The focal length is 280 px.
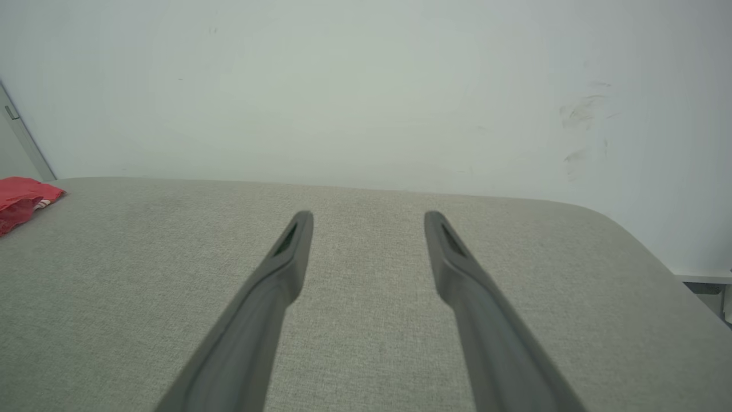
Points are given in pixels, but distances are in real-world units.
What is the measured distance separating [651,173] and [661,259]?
0.274 m

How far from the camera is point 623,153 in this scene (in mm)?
565

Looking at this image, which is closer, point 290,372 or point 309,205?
point 290,372

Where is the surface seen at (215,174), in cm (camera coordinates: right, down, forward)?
(-38.5, -7.0, 71.2)

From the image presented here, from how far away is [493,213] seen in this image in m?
0.415

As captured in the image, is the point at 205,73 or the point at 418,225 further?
the point at 205,73

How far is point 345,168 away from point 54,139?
2.715 feet

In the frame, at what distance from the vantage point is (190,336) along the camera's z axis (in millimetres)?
233

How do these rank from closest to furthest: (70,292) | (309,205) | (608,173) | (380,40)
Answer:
(70,292)
(309,205)
(380,40)
(608,173)

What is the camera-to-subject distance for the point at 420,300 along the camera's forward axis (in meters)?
0.266

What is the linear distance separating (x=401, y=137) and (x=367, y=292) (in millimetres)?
414

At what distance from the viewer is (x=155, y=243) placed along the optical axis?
0.337m

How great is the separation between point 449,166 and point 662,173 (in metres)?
0.461

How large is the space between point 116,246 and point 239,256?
163 millimetres

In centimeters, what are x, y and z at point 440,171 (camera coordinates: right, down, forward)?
(17.2, -7.0, 63.4)

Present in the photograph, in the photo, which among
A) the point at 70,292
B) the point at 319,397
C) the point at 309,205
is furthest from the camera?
the point at 309,205

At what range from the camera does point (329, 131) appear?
2.036 feet

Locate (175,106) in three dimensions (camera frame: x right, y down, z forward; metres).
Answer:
(-0.440, -0.223, 0.637)

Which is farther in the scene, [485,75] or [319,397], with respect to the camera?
[485,75]

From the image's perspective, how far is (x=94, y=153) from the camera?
734 mm

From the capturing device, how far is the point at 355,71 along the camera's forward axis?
55.5 cm

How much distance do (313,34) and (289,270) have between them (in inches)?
22.55

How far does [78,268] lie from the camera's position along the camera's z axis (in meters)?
0.298
